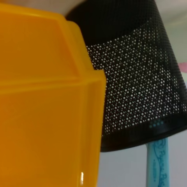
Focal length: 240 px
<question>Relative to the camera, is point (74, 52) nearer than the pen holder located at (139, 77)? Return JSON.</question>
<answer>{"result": true}</answer>
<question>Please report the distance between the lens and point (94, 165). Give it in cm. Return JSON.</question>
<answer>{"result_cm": 13}</answer>
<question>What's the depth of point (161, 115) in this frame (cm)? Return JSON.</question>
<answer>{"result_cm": 16}</answer>
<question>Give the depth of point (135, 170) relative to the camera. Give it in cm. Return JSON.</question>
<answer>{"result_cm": 46}</answer>
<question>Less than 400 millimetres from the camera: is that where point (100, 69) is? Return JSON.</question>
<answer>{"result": true}</answer>
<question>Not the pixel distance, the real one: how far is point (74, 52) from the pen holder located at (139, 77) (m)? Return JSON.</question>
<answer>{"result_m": 0.06}</answer>
